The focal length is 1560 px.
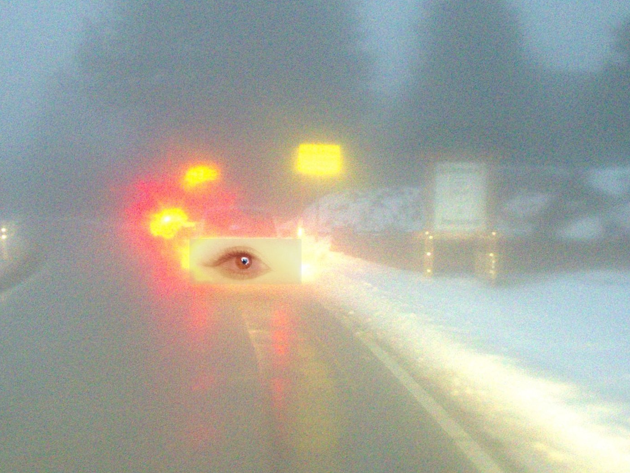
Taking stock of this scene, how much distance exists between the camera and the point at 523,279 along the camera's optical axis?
28.2 m

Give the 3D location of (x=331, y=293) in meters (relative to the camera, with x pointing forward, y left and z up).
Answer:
(25.55, -0.27, -0.93)

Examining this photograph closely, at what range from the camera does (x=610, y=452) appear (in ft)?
29.8

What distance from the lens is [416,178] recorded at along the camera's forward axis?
34503 mm

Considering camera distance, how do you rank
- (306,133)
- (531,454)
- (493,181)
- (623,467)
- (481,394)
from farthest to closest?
(306,133) → (493,181) → (481,394) → (531,454) → (623,467)

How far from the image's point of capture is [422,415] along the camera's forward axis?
11485 mm

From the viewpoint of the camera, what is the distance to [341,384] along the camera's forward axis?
34.6 m

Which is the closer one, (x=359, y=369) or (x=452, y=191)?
(x=452, y=191)

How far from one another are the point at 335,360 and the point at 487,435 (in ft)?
79.5

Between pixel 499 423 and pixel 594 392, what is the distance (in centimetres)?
93

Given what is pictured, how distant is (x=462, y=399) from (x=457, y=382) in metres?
1.12

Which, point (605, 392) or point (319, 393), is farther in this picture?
point (319, 393)

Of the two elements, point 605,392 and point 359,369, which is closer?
point 605,392

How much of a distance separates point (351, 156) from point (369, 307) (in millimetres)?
13656

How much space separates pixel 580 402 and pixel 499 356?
2798 mm

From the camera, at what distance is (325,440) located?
34475 mm

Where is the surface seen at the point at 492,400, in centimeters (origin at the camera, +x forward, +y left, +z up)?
(1205, -136, -125)

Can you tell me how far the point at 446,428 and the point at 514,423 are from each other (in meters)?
0.50

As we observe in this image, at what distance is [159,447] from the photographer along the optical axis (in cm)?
981

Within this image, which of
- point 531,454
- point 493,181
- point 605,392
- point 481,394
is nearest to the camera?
point 531,454

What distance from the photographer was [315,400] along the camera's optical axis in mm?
34604

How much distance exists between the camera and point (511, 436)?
10.5 m

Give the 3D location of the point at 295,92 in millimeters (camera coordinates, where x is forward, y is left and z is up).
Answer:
(34414, 419, 3139)
